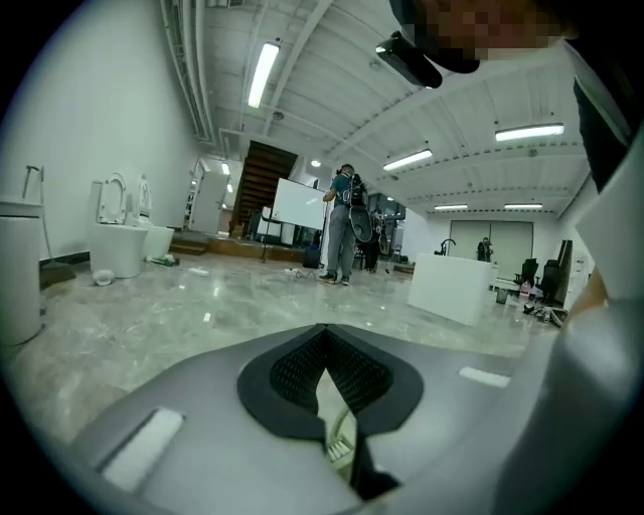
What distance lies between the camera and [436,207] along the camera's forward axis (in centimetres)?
462.5

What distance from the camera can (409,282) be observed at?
303.2 centimetres

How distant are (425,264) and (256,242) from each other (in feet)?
10.94

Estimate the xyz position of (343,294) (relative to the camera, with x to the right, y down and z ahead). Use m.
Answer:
(0.202, 0.440, 1.550)

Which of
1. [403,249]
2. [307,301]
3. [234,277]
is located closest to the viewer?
[307,301]

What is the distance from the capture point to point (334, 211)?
6.366 ft

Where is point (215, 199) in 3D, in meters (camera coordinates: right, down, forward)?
(-3.259, -1.588, 3.858)

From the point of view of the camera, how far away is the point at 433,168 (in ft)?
9.37

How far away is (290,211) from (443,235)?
6.10 m

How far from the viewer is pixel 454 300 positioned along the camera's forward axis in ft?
3.55

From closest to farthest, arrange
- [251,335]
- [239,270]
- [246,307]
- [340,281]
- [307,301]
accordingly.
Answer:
[251,335]
[246,307]
[307,301]
[239,270]
[340,281]

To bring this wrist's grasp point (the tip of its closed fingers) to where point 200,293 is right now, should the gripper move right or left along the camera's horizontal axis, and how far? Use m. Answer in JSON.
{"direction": "left", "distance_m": 0.882}

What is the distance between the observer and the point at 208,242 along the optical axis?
8.174 ft

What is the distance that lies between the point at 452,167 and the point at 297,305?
13.108 ft

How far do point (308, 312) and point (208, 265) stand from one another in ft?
5.08

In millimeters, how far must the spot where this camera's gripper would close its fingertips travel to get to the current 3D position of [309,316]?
907

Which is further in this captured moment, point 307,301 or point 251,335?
point 307,301

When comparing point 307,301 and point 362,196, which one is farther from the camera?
point 362,196

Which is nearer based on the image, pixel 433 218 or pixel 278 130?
pixel 278 130

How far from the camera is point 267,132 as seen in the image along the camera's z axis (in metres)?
2.54

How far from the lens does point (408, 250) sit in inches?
257.41

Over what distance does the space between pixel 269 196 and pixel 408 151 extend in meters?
3.99

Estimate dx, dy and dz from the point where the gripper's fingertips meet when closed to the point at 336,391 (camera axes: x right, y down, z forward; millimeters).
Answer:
(32, 409, 286)

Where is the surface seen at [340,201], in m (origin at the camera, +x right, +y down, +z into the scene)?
(0.211, -0.662, 1.913)

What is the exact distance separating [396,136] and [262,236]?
3809 mm

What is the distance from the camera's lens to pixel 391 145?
8.792 ft

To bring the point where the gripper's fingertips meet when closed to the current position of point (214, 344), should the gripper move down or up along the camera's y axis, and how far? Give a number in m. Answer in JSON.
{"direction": "down", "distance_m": 0.325}
